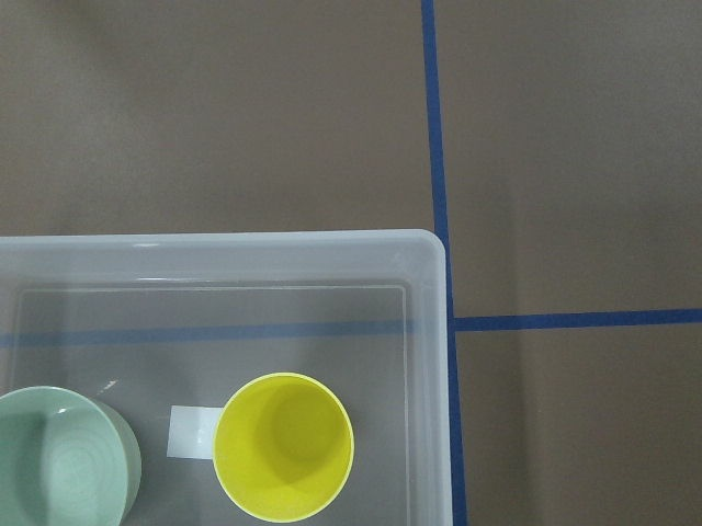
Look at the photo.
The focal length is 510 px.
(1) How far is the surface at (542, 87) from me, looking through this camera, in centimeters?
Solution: 39.4 centimeters
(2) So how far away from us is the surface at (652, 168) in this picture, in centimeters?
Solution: 37.7 centimeters
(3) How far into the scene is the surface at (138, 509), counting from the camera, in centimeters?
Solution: 35.2 centimeters
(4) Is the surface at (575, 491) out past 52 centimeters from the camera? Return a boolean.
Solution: false
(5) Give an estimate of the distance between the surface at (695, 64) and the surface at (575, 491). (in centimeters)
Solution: 33.2 centimeters
